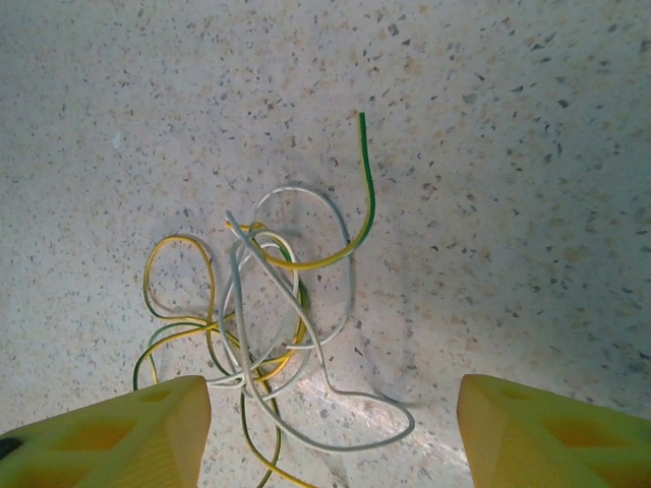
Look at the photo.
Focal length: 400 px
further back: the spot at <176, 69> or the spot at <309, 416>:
the spot at <176, 69>
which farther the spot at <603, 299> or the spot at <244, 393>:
the spot at <244, 393>
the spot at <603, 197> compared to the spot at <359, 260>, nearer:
the spot at <603, 197>
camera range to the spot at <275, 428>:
0.167 m
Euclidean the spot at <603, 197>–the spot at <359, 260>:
0.079 m
